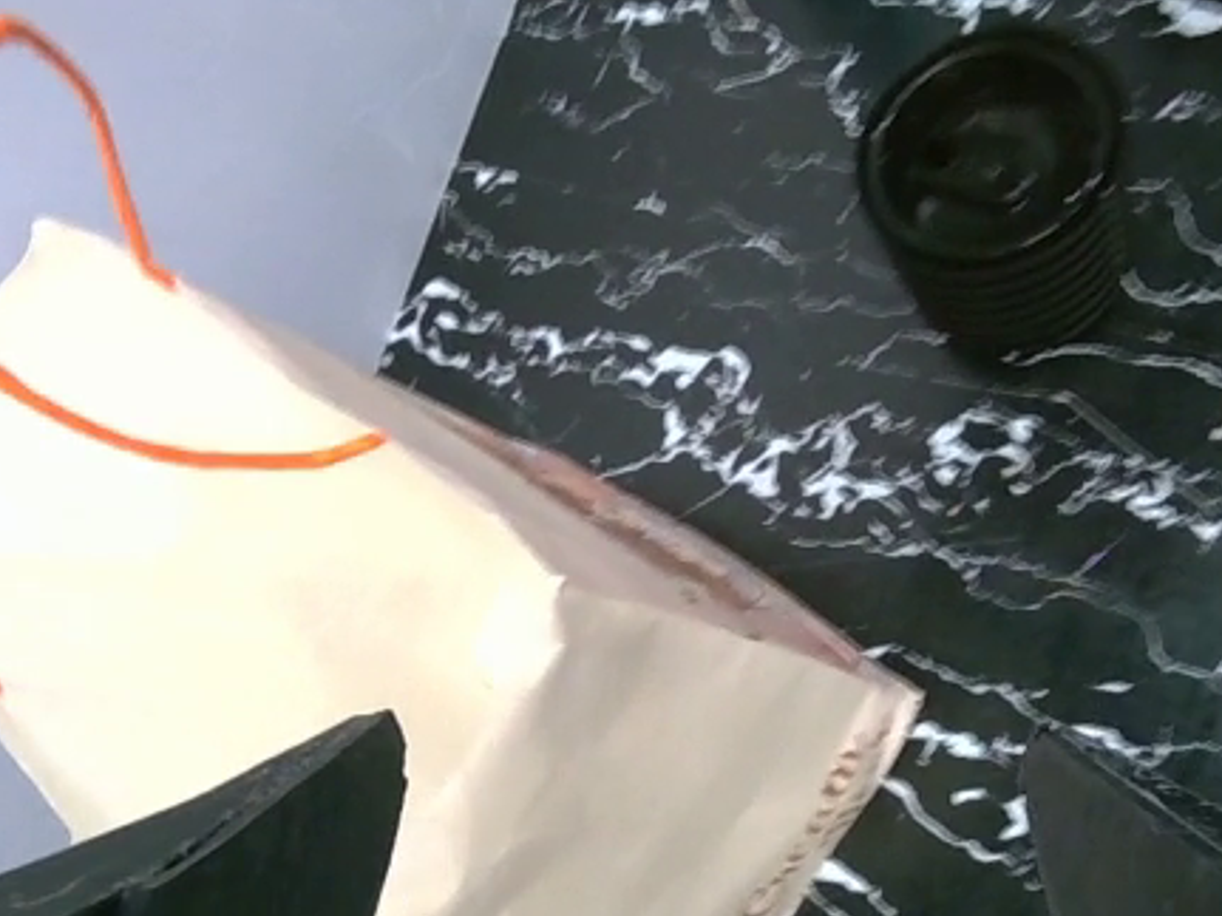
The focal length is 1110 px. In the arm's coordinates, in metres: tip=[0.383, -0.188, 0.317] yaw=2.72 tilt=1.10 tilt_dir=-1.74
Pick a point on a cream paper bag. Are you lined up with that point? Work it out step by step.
Cream paper bag: at (647, 741)
Spot straight below the gripper: (1067, 789)
Error right in the picture ≈ -0.066 m
Error up in the picture ≈ 0.009 m
Picture right, in the arm's axes = (cos(yaw), sin(yaw)) = (cos(2.72), sin(2.72)) = (-0.912, 0.409)
Picture up, in the arm's axes = (-sin(yaw), cos(yaw)) = (-0.409, -0.912)
Move = error right × picture right + error up × picture up = -0.066 × (-0.912, 0.409) + 0.009 × (-0.409, -0.912) = (0.057, -0.035) m
Target = tip + move = (0.383, -0.188) + (0.057, -0.035) = (0.440, -0.223) m
Length of the move = √(0.057² + (-0.035)²) = 0.067 m
Lined up (within 0.02 m)? 0.067 ≥ 0.02, so no
